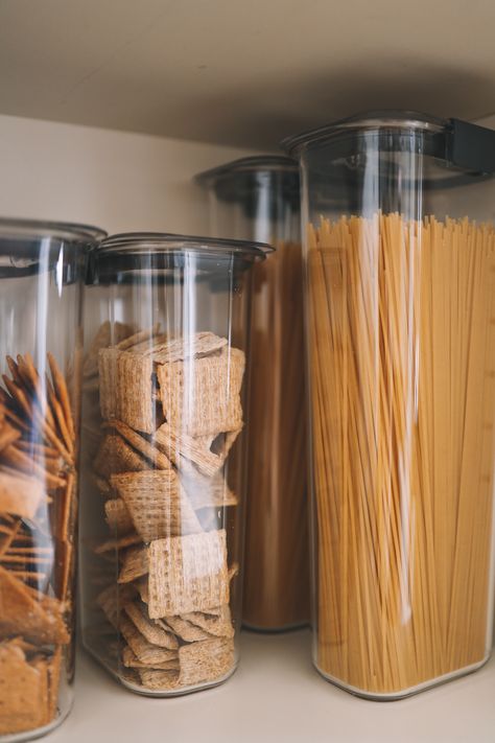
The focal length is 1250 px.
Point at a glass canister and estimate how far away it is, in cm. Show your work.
Location: (272, 386)
Endpoints: (259, 156), (284, 628)
Size in the image = √((284 - 259)² + (628 - 156)²) = 473 px
Real size ≈ 28.5 cm
Distance = focal length × real size / size in the image = 1250 × 28.5 / 473 = 75.3 cm
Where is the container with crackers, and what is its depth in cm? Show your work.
Location: (165, 459)
Endpoints: (159, 694), (171, 236)
Size in the image = √((171 - 159)² + (694 - 236)²) = 458 px
Real size ≈ 24.3 cm
Distance = focal length × real size / size in the image = 1250 × 24.3 / 458 = 66.3 cm
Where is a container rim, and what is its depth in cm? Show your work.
Location: (179, 245)
Endpoints: (99, 242), (273, 249)
Size in the image = √((273 - 99)² + (249 - 242)²) = 174 px
Real size ≈ 9.1 cm
Distance = focal length × real size / size in the image = 1250 × 9.1 / 174 = 65.4 cm
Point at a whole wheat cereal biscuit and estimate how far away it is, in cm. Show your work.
Location: (156, 504)
Endpoints: (113, 474), (194, 532)
Size in the image = √((194 - 113)² + (532 - 474)²) = 100 px
Real size ≈ 5.2 cm
Distance = focal length × real size / size in the image = 1250 × 5.2 / 100 = 65.0 cm
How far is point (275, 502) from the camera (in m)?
0.75
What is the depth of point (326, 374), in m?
0.67
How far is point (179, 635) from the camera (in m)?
0.65
